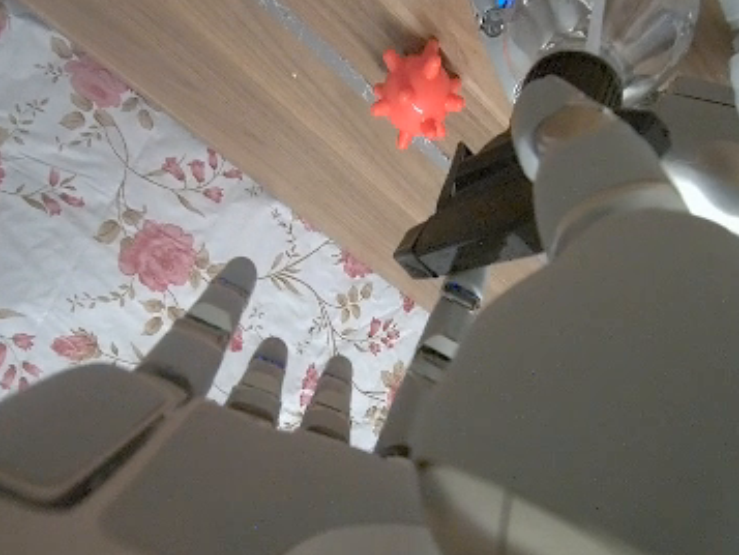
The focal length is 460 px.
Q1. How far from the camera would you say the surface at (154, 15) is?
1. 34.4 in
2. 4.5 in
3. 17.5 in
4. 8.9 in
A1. 3. 17.5 in

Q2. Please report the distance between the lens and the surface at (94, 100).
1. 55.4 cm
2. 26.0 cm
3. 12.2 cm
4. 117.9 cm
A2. 1. 55.4 cm

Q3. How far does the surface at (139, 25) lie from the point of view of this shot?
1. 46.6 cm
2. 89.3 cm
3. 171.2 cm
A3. 1. 46.6 cm

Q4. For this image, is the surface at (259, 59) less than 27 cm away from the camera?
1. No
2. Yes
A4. 1. No

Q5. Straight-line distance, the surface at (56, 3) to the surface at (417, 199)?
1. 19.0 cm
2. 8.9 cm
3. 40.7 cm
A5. 3. 40.7 cm

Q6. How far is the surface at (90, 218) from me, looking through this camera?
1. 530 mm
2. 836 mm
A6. 1. 530 mm

